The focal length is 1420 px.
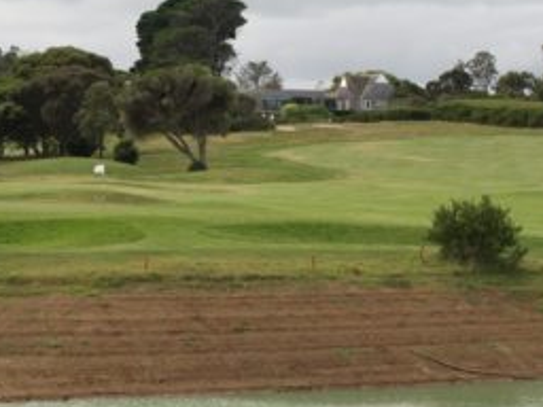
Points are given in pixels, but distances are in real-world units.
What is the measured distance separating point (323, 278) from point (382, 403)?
653 cm

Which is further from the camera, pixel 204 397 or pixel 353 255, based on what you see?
pixel 353 255

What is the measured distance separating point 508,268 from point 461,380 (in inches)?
248

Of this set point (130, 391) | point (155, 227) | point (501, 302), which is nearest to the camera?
point (130, 391)

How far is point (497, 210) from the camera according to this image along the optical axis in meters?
37.5

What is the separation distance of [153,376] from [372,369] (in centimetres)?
499

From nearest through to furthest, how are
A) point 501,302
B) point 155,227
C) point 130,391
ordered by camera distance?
point 130,391
point 501,302
point 155,227

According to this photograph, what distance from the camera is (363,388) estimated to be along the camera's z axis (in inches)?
1211

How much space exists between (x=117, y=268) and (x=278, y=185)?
129 ft

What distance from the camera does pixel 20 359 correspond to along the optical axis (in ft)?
98.0

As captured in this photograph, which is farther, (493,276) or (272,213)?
(272,213)

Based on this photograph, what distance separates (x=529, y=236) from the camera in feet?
144

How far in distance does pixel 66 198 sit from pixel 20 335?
22.2m

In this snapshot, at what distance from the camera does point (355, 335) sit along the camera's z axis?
32.9 m

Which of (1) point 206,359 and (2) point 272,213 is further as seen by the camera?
(2) point 272,213

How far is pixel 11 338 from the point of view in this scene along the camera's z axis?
100 feet

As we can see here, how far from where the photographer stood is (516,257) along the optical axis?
123ft

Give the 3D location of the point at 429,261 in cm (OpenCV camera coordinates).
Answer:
(421, 155, 3817)

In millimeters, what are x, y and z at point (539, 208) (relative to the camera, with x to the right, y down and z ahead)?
(10463, 202, 55847)

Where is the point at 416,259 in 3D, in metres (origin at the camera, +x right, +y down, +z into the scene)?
(3.92, 1.52, 38.63)

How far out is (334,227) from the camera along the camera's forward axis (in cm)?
4418

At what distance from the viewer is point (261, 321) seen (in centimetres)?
3280

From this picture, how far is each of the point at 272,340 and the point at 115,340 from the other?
3597 mm
